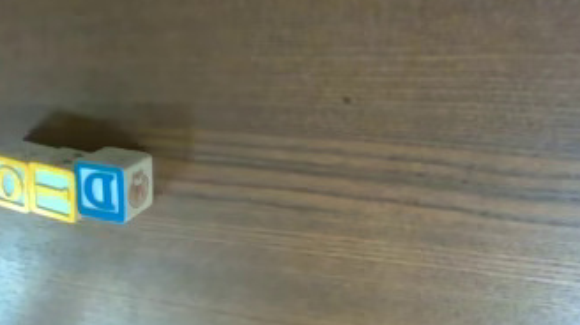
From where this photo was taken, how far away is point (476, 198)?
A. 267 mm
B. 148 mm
A. 267 mm
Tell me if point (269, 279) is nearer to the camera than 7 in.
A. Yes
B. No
B. No
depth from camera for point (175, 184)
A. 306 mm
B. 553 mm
A. 306 mm
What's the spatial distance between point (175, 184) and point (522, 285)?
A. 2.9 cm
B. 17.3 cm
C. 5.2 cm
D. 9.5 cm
B. 17.3 cm
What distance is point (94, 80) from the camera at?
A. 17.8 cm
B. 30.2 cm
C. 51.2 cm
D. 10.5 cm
B. 30.2 cm
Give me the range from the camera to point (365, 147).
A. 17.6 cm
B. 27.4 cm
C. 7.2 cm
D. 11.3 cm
B. 27.4 cm
